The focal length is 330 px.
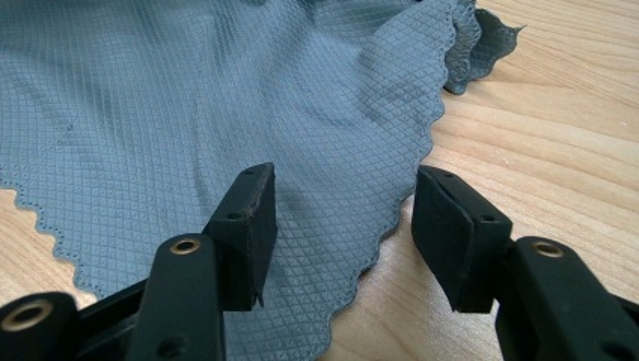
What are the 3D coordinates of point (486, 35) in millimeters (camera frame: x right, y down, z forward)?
(66, -58, 129)

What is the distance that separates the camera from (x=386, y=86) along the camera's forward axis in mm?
129

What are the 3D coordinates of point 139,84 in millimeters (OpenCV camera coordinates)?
(-78, -41, 141)

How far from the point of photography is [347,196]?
4.54 inches

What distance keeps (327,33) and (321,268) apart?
0.115m

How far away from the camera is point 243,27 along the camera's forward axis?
0.160m

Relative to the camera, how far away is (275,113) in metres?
0.134

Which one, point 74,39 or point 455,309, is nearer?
point 455,309

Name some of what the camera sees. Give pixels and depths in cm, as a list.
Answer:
- grey-blue cloth [228, 98]: 13.8 cm

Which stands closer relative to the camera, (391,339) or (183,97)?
(391,339)

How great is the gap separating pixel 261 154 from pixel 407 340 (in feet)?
0.259

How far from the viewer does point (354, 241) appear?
10.7 centimetres

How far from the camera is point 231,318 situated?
0.093m

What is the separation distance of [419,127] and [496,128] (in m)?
0.038

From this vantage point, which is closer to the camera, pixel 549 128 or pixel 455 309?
pixel 455 309

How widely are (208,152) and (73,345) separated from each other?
81mm

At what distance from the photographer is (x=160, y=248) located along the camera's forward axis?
6.4cm

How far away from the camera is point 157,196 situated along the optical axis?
0.377ft
